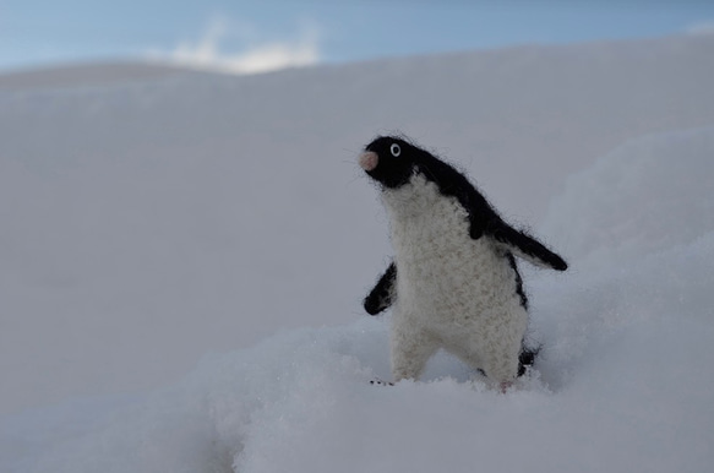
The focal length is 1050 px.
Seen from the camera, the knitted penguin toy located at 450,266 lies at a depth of 18.2 inches.
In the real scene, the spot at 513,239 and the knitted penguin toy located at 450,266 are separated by 1.2 inches, point to point.
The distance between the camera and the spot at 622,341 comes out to 18.7 inches.
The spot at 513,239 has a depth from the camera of 18.2 inches.
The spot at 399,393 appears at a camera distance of 17.6 inches.
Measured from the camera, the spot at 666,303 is 19.3 inches away.
